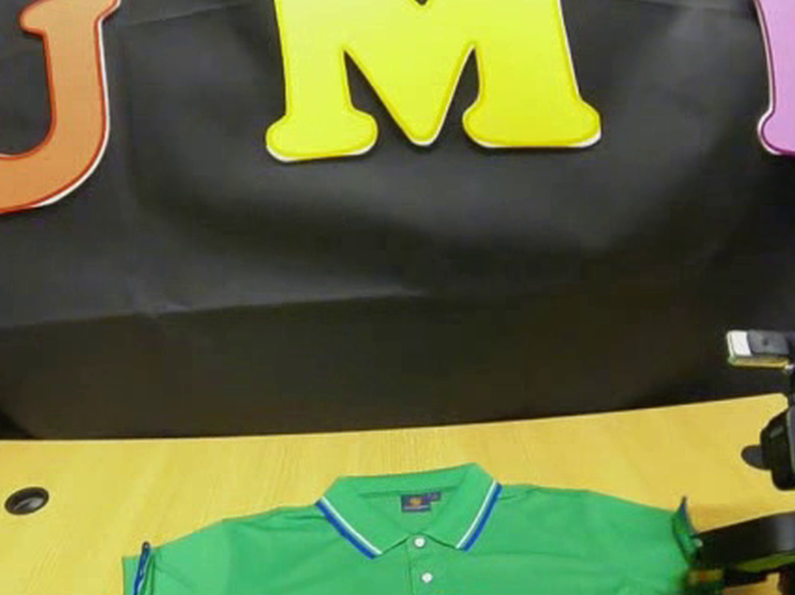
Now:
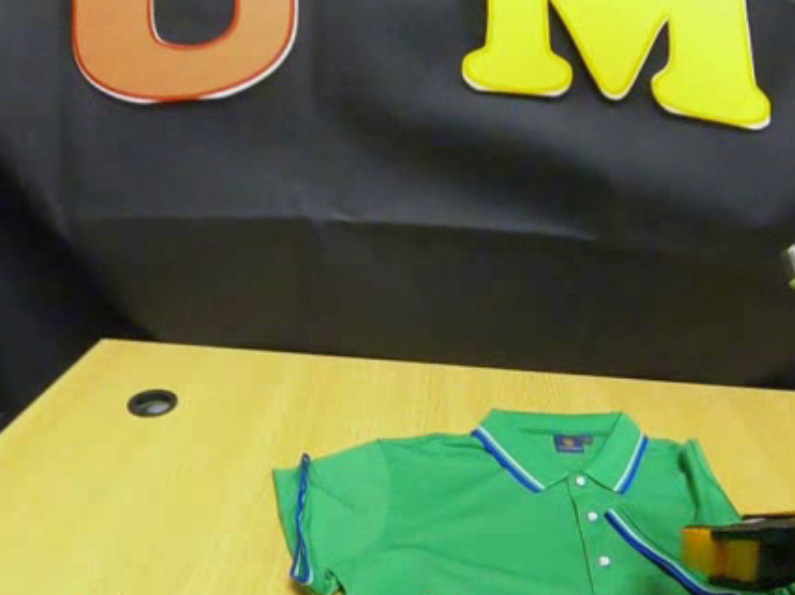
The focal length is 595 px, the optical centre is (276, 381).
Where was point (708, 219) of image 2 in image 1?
[546, 251]
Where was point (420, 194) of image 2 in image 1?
[243, 274]
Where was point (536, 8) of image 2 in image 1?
[333, 63]
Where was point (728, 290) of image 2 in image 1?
[584, 318]
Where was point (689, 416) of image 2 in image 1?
[553, 454]
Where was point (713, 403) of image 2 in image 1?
[584, 434]
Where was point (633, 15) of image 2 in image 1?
[436, 50]
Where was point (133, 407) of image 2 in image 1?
[10, 506]
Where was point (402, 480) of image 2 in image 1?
[241, 557]
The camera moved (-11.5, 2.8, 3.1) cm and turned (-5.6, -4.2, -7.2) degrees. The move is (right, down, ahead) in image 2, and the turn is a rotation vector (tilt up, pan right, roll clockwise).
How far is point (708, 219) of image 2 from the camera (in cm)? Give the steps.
Match in image 1: (546, 251)
Lens distortion: too large to triangulate
Estimated depth ≈ 47.6 cm
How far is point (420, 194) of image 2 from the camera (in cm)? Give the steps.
Match in image 1: (243, 274)
Lens distortion: too large to triangulate
Estimated depth ≈ 55.8 cm
